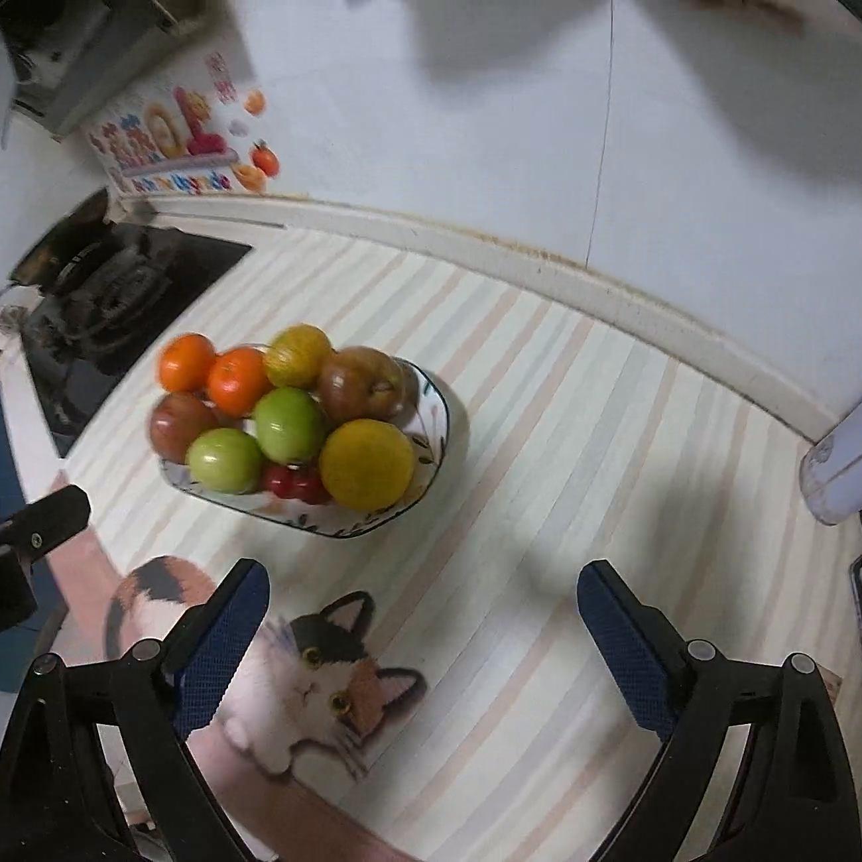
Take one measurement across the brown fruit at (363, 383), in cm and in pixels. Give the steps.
Physical span ≈ 6.5 cm
Endpoints: (317, 388), (404, 380)
Span in the image = √((404 - 317)² + (388 - 380)²) = 87 px
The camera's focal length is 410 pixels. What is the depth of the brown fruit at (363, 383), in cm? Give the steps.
Depth = focal length × physical span / span in the image = 410 × 6.5 / 87 = 30.6 cm
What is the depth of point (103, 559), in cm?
31.5
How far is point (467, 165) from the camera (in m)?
0.314
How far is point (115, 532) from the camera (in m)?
0.327
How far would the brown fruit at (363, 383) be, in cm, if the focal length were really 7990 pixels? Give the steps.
Depth = focal length × physical span / span in the image = 7990 × 6.5 / 87 = 597.0 cm
